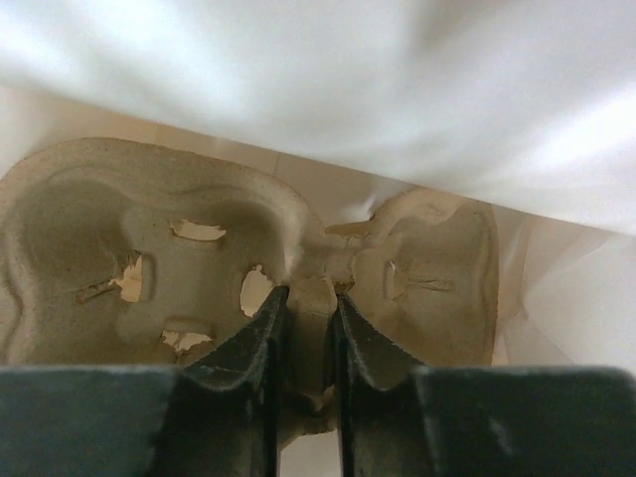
Work out which of the beige moulded pulp cup carrier at 149,229 and point 218,353 is closer to the camera. Answer: point 218,353
So how far away from us is point 484,385 in this picture, in centimetres? Answer: approximately 3.3 centimetres
how far away is point 478,292 from the camera in this shot
I need it in centimetres. Answer: approximately 17.2 centimetres
Check the photo: how much farther is point 296,308 than point 497,450, in centimetres? Answer: approximately 8.8 centimetres
Point 201,304 — depth, in centimetres? Answer: approximately 15.5 centimetres
